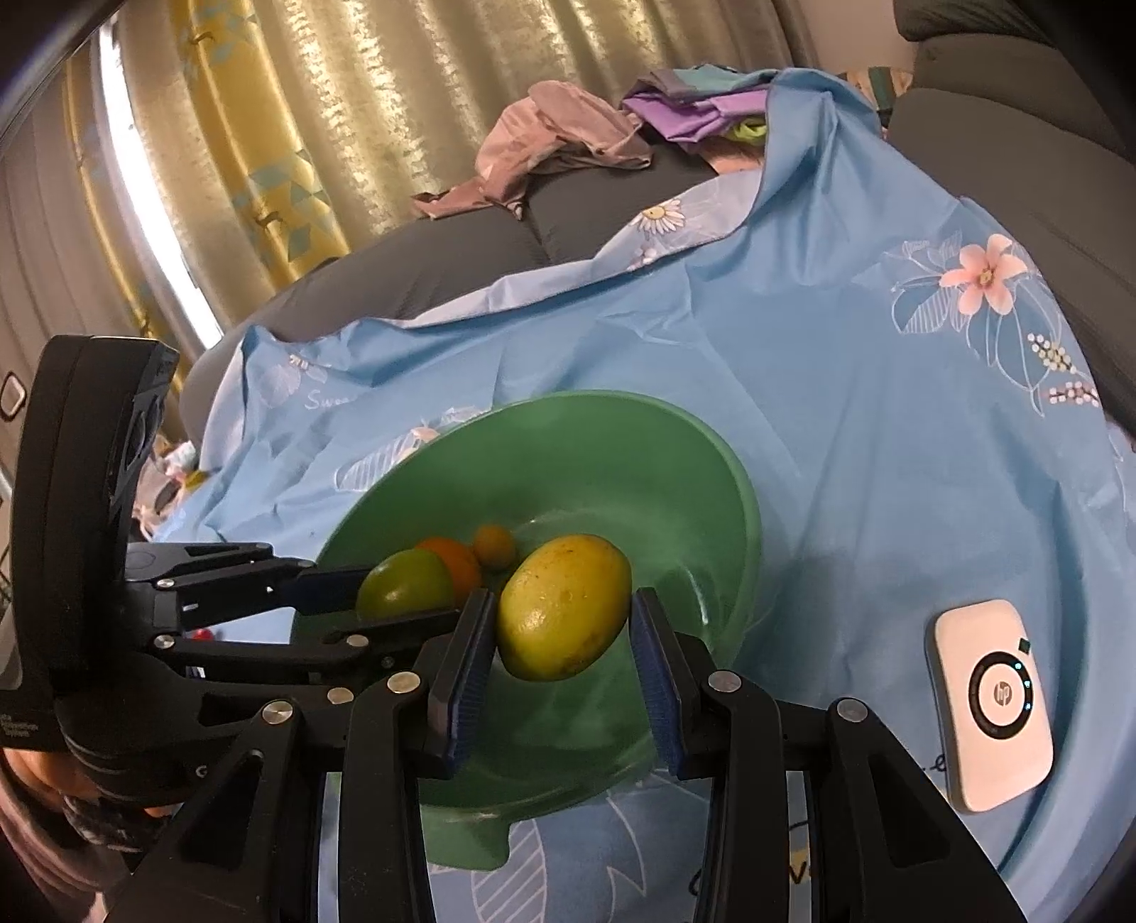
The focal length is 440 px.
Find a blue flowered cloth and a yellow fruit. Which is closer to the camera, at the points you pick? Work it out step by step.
Blue flowered cloth: at (885, 360), depth ≈ 28.7 cm
Yellow fruit: at (495, 546), depth ≈ 24.8 cm
Compare the depths: 24.8 < 28.7
Answer: yellow fruit
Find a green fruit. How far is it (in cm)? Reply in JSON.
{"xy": [412, 581], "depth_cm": 15.1}
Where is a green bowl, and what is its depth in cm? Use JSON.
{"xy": [629, 469], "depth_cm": 22.4}
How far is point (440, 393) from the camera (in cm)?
47.2
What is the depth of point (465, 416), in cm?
39.0
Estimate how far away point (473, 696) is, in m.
0.081
